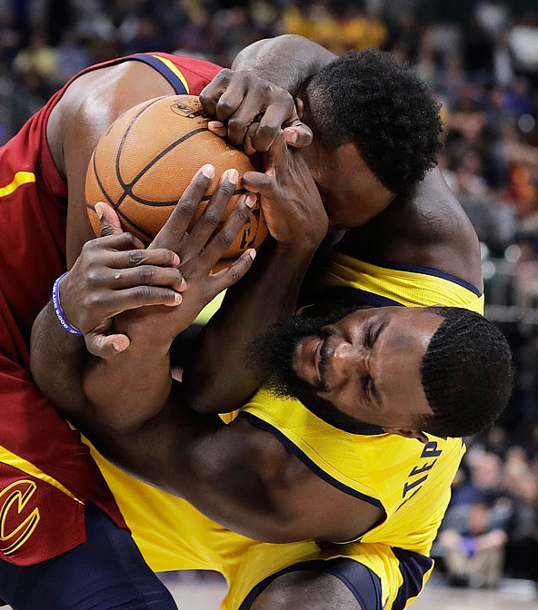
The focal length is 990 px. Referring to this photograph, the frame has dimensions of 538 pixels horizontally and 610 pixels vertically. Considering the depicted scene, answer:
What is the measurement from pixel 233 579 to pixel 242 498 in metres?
0.65

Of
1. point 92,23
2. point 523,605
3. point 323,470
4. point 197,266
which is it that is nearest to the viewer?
point 197,266

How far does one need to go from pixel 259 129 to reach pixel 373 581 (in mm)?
1614

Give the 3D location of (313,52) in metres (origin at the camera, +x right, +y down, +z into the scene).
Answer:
(0.14, -0.79, 3.12)

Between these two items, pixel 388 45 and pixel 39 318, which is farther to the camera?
pixel 388 45

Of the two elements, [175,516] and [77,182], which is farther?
[175,516]

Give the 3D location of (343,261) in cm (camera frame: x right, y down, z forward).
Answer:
(24, -14, 313)

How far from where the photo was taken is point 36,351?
2881 millimetres

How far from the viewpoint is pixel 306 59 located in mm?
3055

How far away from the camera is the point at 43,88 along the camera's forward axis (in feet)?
33.9

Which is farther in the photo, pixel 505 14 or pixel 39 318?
pixel 505 14

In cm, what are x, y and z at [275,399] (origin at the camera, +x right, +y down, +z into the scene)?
(2, 29, 300)

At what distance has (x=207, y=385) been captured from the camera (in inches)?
116

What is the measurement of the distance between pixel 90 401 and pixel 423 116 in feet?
4.18

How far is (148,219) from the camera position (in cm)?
246

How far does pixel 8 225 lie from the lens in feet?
10.1

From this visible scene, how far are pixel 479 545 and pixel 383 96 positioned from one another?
6347 mm

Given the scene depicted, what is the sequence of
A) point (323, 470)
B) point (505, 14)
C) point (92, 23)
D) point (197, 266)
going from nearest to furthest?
point (197, 266), point (323, 470), point (92, 23), point (505, 14)

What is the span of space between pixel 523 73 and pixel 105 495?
12.1 meters

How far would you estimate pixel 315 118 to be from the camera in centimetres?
278

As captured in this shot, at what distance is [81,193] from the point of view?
8.72 feet

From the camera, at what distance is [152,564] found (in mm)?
3619

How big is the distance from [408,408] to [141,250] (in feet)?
2.76
